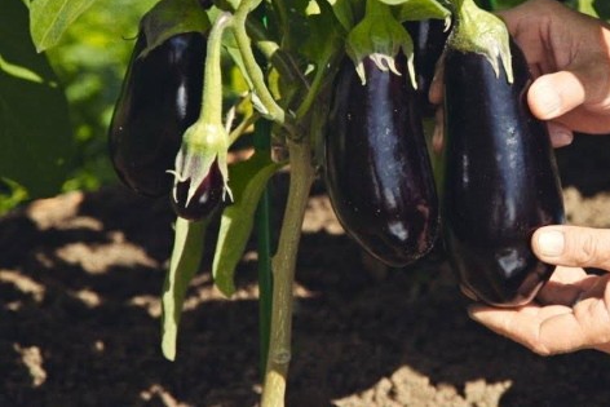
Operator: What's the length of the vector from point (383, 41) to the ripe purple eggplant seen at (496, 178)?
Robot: I'd say 12.4 centimetres.
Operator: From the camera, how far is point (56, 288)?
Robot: I'd say 193.3 centimetres.
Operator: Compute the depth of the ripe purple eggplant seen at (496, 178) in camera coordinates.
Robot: About 137.3 centimetres.
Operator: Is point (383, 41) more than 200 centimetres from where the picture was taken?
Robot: No
